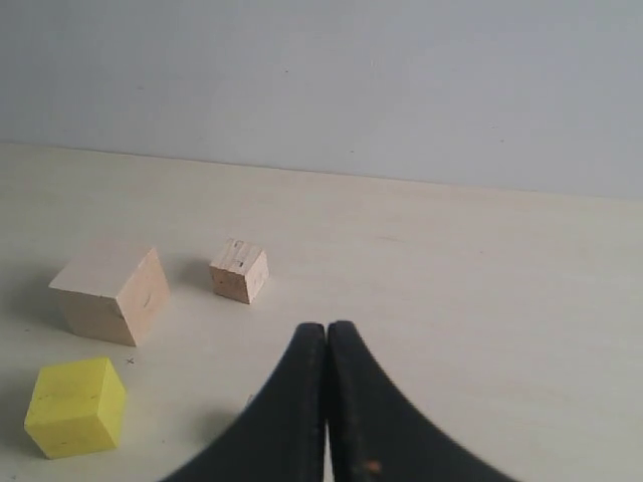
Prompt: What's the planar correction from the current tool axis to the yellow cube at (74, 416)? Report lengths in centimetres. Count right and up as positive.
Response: -20.4, -22.5

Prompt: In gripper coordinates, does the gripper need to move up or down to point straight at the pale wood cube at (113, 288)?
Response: down

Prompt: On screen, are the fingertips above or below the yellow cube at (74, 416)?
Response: above

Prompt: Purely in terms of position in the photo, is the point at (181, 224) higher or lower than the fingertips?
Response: higher

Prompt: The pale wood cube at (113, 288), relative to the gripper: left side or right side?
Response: left

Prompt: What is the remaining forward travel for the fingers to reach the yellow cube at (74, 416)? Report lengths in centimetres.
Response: 23.6

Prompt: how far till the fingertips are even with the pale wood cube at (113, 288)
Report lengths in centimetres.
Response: 34.8

